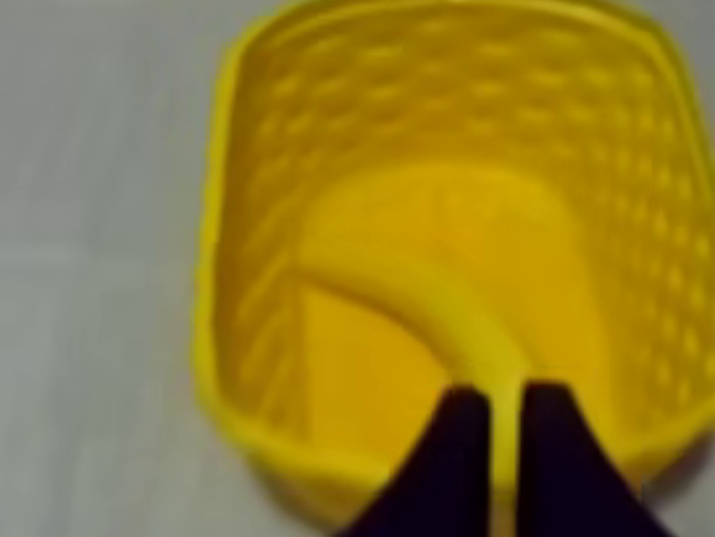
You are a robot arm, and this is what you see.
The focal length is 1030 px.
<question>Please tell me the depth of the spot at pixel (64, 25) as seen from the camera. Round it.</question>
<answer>55 cm</answer>
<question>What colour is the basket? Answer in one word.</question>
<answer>Yellow</answer>
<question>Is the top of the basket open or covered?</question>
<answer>It's open.</answer>
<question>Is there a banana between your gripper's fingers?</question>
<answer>Yes, there is.</answer>
